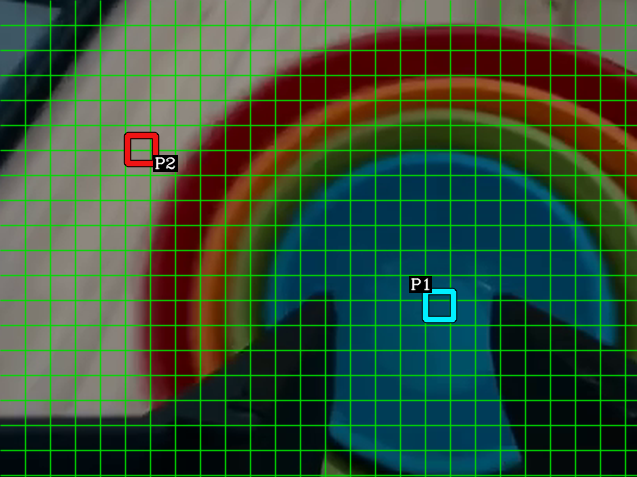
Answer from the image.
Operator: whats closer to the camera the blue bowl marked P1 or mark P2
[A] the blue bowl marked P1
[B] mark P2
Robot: [A]
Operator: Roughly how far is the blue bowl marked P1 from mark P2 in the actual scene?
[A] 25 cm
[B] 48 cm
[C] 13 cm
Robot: [A]
